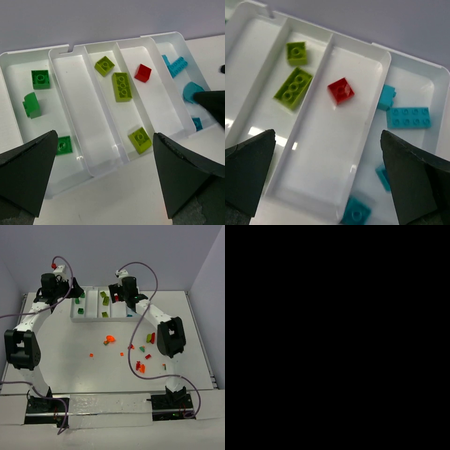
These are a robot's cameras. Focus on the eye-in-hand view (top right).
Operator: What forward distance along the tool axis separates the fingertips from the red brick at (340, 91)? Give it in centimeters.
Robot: 12.7 centimetres
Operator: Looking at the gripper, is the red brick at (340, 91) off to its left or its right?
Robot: Right
